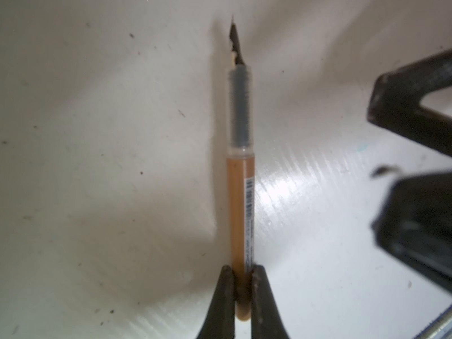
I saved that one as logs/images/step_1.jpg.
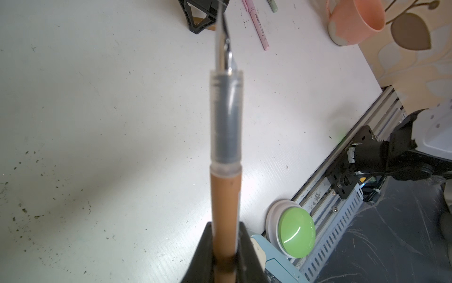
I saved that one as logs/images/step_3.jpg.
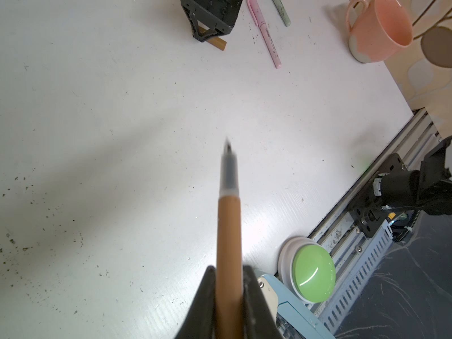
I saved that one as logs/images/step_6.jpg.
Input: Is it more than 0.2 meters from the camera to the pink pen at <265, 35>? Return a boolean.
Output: true
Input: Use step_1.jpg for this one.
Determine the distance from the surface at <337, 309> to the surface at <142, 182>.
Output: 0.135 meters
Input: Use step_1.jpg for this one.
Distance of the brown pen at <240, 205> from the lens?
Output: 0.080 meters
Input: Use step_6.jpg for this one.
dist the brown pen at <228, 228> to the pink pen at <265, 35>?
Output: 0.375 meters
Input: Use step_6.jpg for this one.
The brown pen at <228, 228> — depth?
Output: 0.082 meters
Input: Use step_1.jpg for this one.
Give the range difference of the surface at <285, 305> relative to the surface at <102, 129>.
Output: 0.030 meters
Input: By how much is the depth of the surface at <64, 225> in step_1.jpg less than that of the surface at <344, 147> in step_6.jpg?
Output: 0.289 meters
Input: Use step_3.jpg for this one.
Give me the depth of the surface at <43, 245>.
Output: 0.178 meters
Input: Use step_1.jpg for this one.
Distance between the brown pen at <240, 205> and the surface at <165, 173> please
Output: 0.035 meters
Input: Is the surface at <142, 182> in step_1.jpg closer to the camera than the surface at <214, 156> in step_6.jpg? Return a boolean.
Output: true
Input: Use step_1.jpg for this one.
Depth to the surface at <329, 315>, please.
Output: 0.114 meters
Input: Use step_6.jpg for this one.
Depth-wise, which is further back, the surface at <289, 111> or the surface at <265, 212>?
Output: the surface at <289, 111>
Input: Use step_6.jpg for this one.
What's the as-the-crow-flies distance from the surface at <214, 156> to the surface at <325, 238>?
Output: 0.234 meters
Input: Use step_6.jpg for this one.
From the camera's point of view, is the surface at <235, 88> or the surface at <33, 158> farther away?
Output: the surface at <235, 88>
